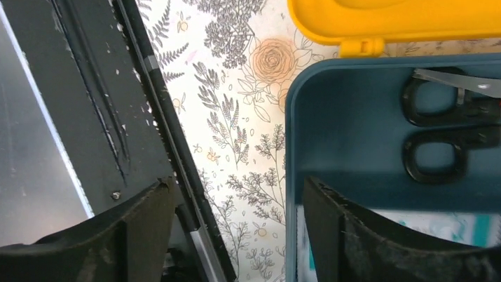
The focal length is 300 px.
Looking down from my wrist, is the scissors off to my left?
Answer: No.
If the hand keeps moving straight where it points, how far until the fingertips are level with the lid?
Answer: 75 millimeters.
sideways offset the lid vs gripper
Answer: 97 millimeters right.
